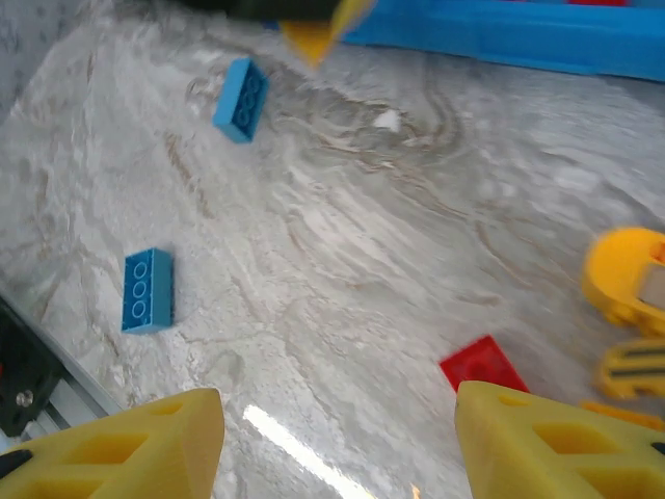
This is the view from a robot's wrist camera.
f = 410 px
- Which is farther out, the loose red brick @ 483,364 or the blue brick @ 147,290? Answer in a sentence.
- Of the loose red brick @ 483,364 and the blue brick @ 147,290, the one sitting further away is the blue brick.
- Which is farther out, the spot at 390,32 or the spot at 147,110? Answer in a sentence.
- Of the spot at 390,32 and the spot at 147,110, the one sitting further away is the spot at 147,110.
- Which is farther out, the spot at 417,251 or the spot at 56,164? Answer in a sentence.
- Of the spot at 417,251 and the spot at 56,164, the one sitting further away is the spot at 56,164.
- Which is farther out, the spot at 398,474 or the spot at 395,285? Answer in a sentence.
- Of the spot at 398,474 and the spot at 395,285, the one sitting further away is the spot at 395,285.
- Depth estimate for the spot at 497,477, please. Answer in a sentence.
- The distance from the camera to the spot at 497,477 is 0.072 m.
